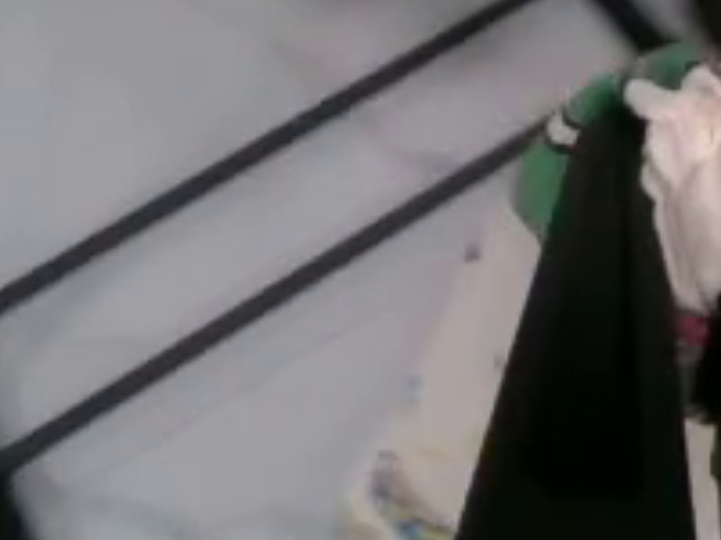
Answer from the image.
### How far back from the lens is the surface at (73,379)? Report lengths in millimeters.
1085 mm

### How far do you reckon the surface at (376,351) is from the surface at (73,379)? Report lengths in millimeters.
265 mm

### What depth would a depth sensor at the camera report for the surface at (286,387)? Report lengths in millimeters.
1041 mm

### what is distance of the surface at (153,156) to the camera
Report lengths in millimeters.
1166 mm

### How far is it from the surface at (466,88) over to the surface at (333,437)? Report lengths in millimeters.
356 mm

